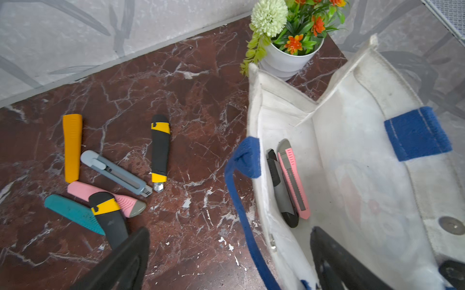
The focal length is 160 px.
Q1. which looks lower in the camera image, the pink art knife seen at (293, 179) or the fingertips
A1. The fingertips are lower in the camera image.

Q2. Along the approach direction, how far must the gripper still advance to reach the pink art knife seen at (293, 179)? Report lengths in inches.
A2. 8.8 in in the pointing direction.

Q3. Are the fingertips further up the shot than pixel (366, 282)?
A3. Yes.

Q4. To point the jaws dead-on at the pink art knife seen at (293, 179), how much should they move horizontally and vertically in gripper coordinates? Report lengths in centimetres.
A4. Go 13.7 cm to the right and 13.9 cm down.

